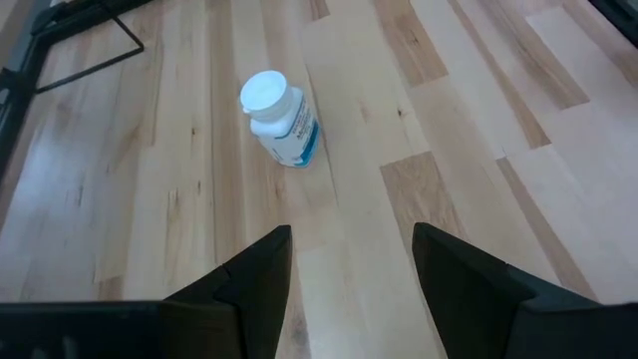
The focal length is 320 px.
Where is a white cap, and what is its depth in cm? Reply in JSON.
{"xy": [266, 94], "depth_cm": 24.6}
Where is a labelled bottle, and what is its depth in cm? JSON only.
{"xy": [284, 125], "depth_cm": 25.8}
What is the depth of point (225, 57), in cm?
41.5
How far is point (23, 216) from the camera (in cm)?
38.8
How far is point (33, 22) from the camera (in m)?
0.581
